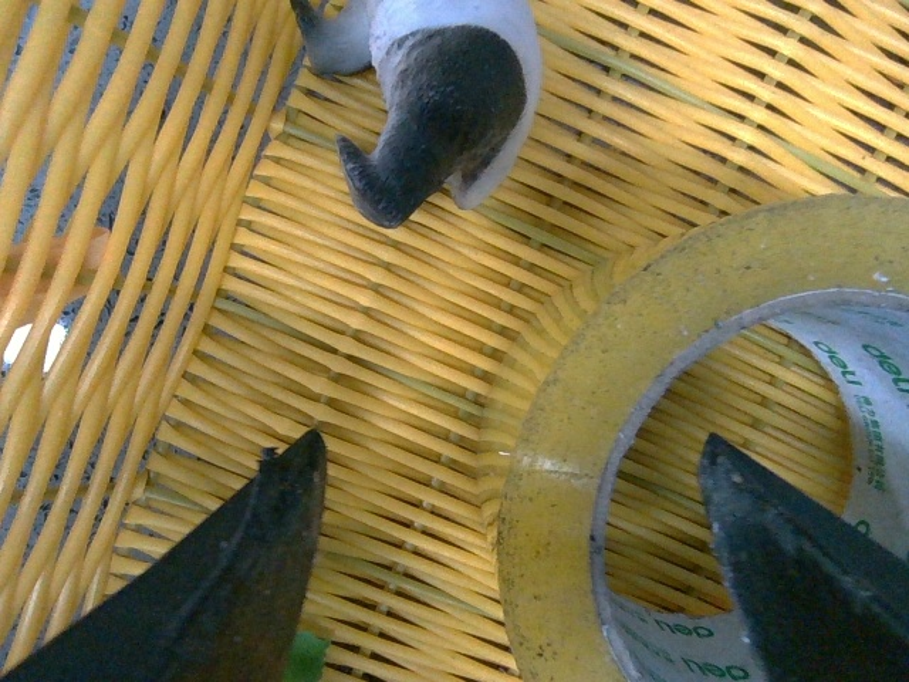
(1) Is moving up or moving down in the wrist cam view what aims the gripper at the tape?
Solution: up
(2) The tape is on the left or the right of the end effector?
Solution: right
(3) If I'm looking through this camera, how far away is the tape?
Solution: 8.7cm
